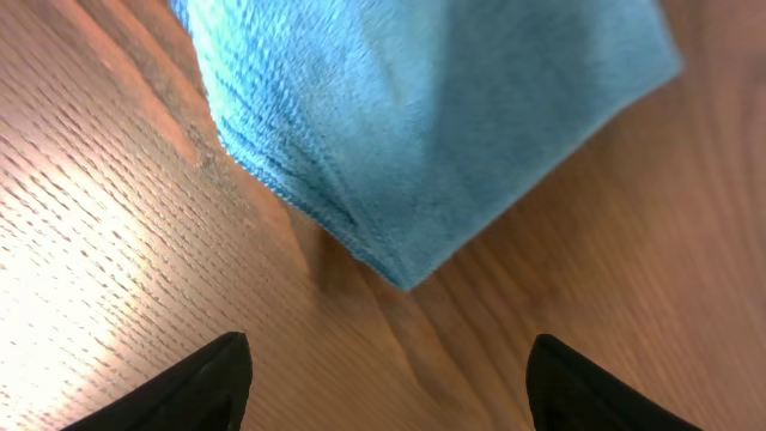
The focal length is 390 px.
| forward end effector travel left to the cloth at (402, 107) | 8.9 cm |
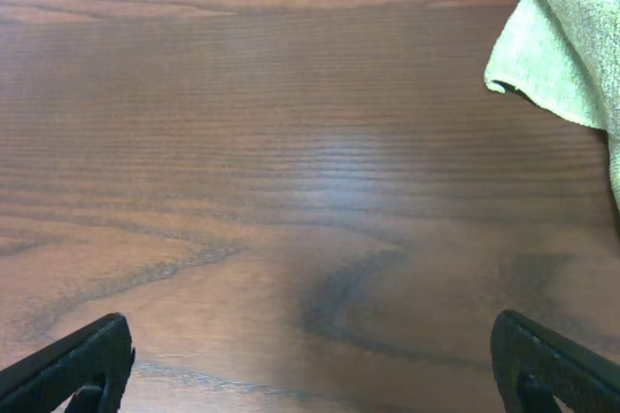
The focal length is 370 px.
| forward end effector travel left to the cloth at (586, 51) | 12.9 cm |
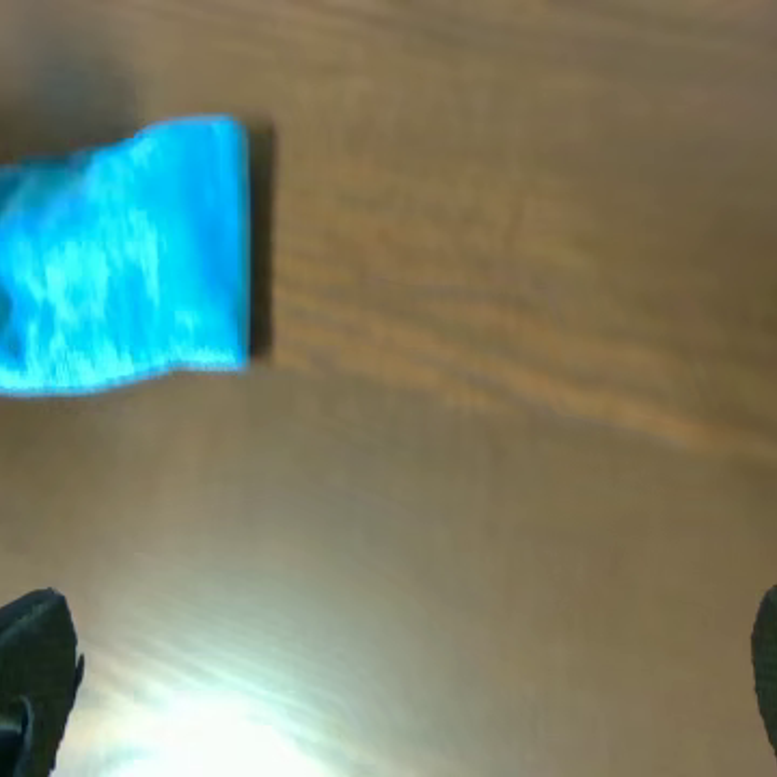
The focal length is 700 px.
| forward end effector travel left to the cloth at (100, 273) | 27.0 cm |
